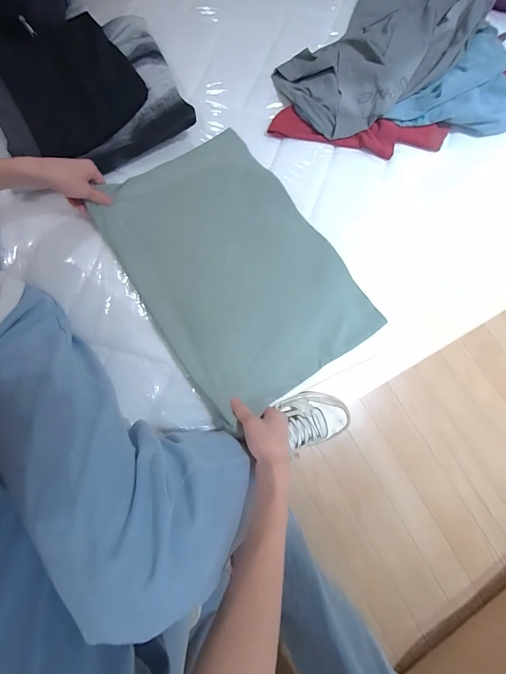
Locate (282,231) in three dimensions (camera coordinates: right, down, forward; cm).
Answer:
(4.5, -19.1, 52.9)

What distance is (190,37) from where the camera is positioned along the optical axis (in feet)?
1.901

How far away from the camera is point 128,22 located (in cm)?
50.3

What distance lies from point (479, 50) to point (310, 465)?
1072 mm

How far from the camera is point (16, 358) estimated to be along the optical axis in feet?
1.170

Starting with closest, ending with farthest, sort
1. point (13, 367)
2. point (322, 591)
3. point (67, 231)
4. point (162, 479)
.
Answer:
1. point (162, 479)
2. point (13, 367)
3. point (67, 231)
4. point (322, 591)

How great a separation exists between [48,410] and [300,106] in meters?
0.641

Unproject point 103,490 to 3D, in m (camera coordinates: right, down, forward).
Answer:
(-0.123, 0.118, 0.257)

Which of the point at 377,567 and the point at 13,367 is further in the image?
the point at 377,567

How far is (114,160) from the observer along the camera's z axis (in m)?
0.501

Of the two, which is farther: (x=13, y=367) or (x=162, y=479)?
(x=13, y=367)

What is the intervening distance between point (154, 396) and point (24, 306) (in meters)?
0.231

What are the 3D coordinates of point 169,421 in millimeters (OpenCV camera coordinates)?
(-138, 125, 503)

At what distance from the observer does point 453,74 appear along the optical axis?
56.4cm

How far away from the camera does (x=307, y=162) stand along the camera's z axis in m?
0.566

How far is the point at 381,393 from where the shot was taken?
3.405 ft

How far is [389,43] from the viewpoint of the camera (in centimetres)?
54.5

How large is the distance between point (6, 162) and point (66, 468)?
1.257 ft

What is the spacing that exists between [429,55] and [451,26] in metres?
0.086

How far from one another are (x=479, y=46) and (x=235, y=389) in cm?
77.8

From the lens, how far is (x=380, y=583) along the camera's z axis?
0.988 metres

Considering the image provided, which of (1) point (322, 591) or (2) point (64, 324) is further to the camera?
(1) point (322, 591)

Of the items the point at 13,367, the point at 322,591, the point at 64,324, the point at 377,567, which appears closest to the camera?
the point at 13,367
